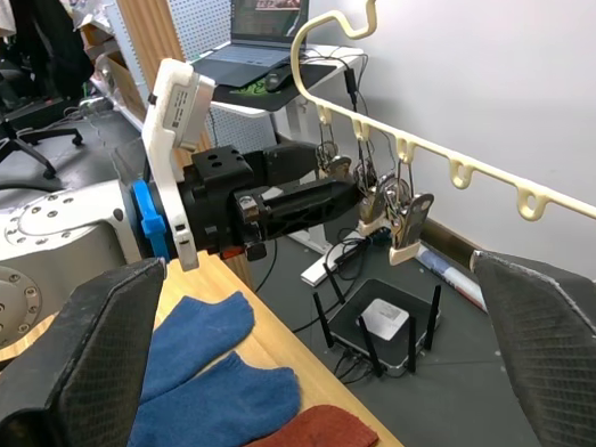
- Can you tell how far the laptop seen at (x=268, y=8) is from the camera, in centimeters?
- It's about 123.8 centimeters away.
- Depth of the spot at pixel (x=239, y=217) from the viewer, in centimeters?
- Around 25.0 centimeters.
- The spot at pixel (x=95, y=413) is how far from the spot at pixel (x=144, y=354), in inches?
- Straight line: 0.9 inches.
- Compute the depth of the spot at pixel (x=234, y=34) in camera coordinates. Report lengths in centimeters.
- Roughly 135.4 centimeters.
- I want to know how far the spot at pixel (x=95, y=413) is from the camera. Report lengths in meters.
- The camera is 0.066 meters from the spot at pixel (x=95, y=413).
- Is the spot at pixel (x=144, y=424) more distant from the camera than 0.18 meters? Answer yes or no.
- yes
